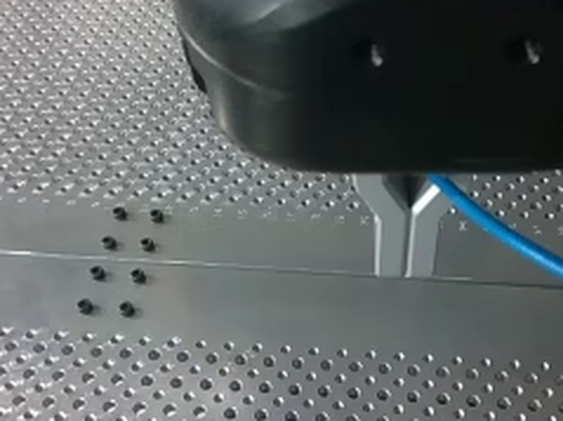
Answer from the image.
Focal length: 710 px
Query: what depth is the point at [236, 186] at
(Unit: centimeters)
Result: 60.6 centimeters
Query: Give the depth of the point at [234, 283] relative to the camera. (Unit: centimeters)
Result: 53.9 centimeters
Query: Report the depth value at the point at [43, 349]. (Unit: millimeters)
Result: 514 millimeters
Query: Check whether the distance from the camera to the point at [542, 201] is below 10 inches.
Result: No
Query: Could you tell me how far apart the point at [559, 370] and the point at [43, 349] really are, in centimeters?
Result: 35.7 centimeters
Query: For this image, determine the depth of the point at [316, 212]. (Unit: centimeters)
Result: 58.2 centimeters
